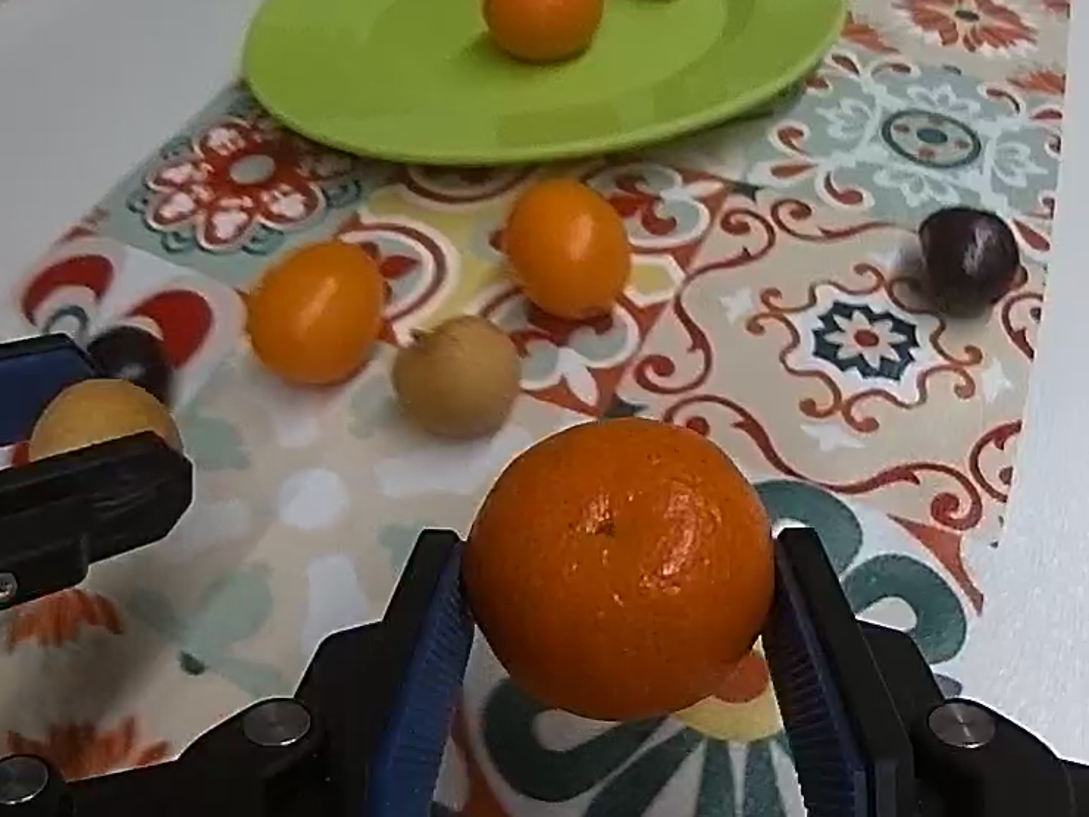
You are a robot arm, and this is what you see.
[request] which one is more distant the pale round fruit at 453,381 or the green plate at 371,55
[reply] the green plate
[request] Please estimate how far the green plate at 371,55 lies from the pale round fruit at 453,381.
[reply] roughly 17.4 cm
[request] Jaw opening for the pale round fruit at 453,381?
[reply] roughly 2.8 cm
